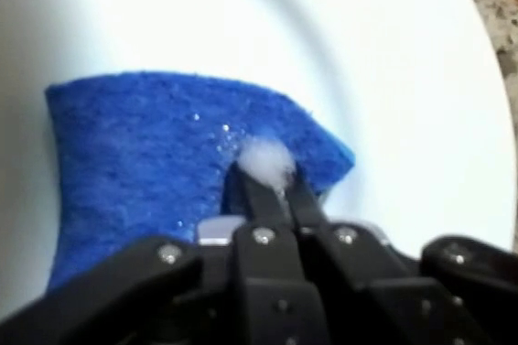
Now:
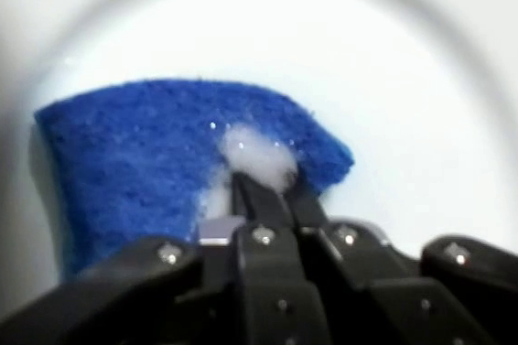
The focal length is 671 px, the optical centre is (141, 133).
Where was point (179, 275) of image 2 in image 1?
on the gripper
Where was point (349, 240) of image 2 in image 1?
on the gripper
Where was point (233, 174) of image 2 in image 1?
moved
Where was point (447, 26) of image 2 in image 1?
out of view
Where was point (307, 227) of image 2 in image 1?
on the gripper
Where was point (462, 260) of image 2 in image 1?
on the gripper
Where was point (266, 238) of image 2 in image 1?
on the gripper
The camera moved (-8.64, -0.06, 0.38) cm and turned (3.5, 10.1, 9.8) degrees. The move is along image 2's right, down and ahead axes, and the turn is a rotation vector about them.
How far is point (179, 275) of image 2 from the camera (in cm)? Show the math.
Same point in image 1: it moves with the camera, so can't triangulate
Depth by eye ~ 11.6 cm
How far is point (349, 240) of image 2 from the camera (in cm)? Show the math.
Same point in image 1: it moves with the camera, so can't triangulate
Depth by eye ~ 12.6 cm
